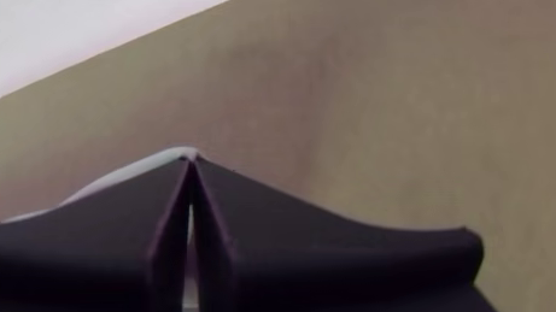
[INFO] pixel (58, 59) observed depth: 9.8 inches.
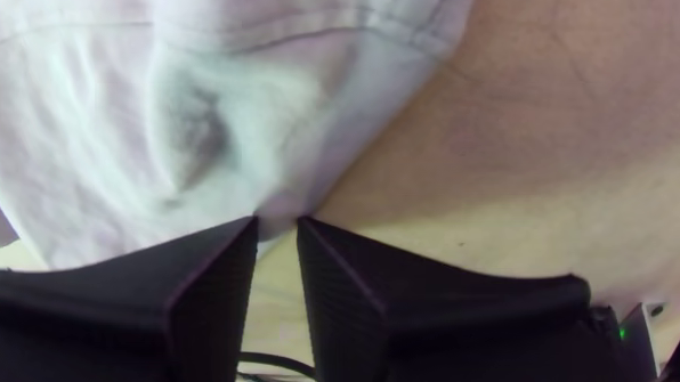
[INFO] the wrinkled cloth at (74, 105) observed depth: 3.5 inches.
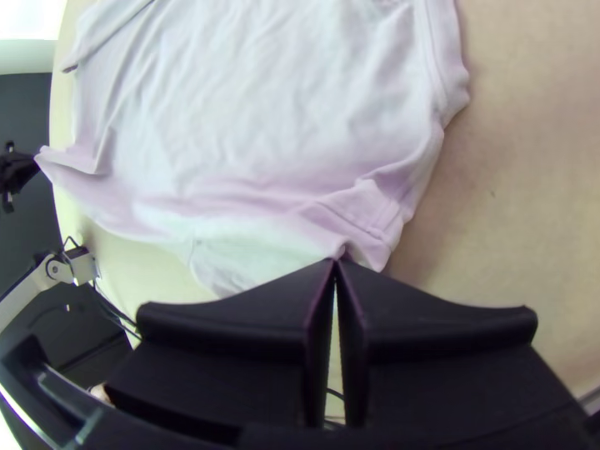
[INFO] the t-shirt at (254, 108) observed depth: 8.2 inches.
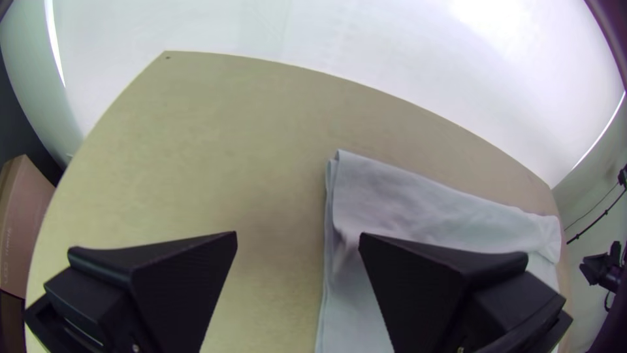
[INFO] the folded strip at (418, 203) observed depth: 8.6 inches.
